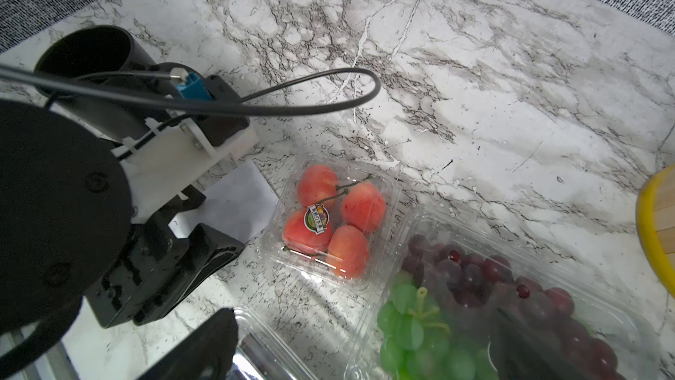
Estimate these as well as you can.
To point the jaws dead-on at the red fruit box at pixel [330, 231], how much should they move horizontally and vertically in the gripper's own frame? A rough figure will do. It's 31 mm left and 56 mm down in the gripper's frame.
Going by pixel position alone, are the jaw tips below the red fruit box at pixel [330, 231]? Yes.
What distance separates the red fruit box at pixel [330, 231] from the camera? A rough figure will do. It's roughly 231 mm from the lens.
